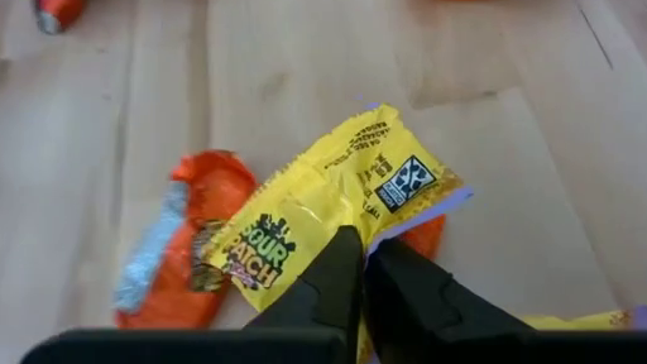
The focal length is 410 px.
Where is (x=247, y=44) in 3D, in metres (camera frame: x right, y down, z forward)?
(-0.037, -0.067, 0.198)

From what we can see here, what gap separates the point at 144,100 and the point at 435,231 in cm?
14.9

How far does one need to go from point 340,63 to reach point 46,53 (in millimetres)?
171

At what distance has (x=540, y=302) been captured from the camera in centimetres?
12.9

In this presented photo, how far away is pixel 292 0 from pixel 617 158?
158mm

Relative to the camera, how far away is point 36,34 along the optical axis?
236 millimetres

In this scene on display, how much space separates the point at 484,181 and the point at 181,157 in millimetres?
125

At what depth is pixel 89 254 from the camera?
0.557ft

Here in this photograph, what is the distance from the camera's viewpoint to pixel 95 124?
198 mm

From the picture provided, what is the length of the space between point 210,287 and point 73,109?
0.424 ft

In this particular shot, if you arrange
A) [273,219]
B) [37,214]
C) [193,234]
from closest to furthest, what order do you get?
[273,219] < [193,234] < [37,214]

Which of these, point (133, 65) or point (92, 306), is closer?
point (92, 306)

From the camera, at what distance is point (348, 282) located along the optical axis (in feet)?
0.243

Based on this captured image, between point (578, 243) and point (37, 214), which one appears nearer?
point (578, 243)

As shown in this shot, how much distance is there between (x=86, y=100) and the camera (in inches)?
8.11

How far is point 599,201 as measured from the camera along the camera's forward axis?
137 mm

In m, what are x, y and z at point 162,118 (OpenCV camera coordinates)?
(-0.075, -0.030, 0.191)

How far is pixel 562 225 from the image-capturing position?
136mm

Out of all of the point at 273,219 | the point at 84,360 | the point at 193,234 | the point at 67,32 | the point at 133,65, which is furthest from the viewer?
the point at 67,32

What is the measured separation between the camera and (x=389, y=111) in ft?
0.400

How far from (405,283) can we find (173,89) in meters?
0.163

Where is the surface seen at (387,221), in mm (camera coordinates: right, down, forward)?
(17, 10, 108)

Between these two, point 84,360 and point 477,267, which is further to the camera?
point 477,267
